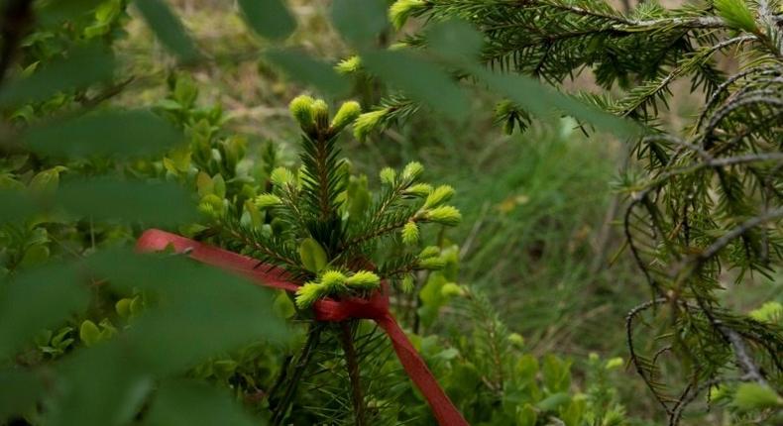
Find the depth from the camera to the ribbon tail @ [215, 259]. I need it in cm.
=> 111.3 cm
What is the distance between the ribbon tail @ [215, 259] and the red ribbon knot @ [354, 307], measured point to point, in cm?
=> 11.4 cm
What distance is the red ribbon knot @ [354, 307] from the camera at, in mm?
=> 1094 mm
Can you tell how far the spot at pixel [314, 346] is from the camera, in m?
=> 1.149 m
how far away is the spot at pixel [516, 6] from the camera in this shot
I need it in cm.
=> 112.9 cm
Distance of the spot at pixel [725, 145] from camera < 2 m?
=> yes
